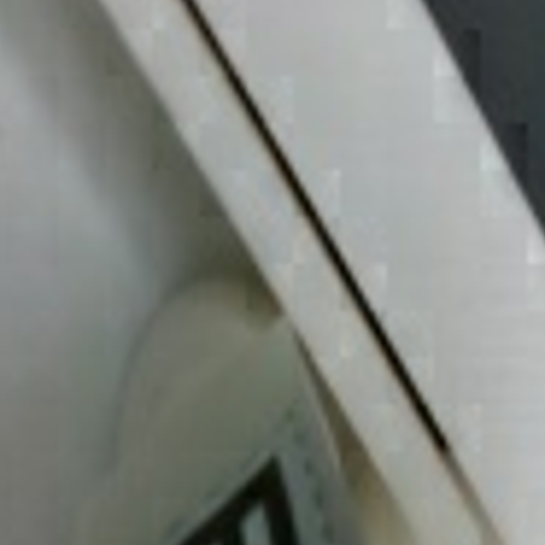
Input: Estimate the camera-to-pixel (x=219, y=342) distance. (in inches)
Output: 5.1 inches.
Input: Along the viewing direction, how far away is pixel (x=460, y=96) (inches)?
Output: 4.7 inches.
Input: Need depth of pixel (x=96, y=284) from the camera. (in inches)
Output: 5.7 inches.
